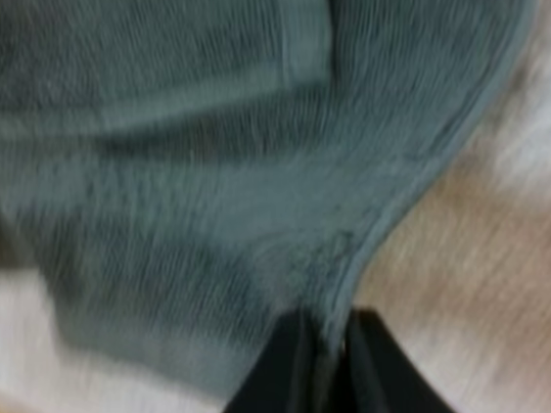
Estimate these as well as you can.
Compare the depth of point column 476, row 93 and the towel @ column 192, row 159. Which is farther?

The towel @ column 192, row 159.

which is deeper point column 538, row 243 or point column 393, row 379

Point column 538, row 243.

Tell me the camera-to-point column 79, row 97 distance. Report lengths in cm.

16.2 centimetres.

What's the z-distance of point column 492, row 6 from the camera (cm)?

12.2 centimetres.

